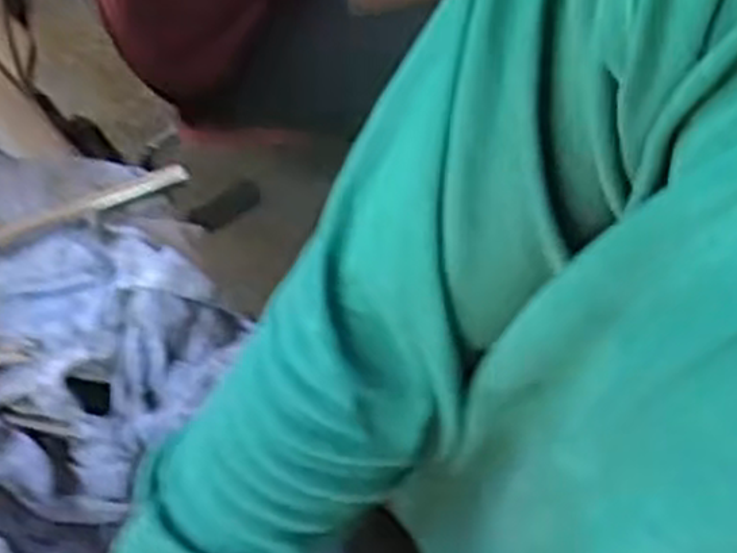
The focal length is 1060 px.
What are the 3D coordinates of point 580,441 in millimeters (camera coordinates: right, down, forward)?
(68, 53, 338)

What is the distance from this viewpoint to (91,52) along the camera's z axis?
169.6cm

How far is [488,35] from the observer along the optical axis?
0.29 metres

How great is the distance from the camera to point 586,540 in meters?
0.35

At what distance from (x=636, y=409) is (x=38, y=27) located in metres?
1.59

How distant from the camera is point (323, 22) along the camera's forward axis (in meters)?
1.29

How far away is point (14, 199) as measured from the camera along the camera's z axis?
0.83m

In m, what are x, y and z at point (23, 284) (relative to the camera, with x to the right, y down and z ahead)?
(-0.254, 0.007, 0.788)

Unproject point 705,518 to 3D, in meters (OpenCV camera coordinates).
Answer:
(0.090, 0.065, 0.280)

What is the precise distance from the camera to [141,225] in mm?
820

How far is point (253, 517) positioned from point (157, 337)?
0.860 ft

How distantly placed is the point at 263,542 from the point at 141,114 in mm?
1226

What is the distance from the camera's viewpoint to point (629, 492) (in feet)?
1.04

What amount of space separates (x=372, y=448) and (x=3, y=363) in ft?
1.31

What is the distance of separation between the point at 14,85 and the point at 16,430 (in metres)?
0.40

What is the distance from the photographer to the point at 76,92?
167.1 centimetres

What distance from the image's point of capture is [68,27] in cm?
171.1

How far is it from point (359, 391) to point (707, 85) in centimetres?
23.5
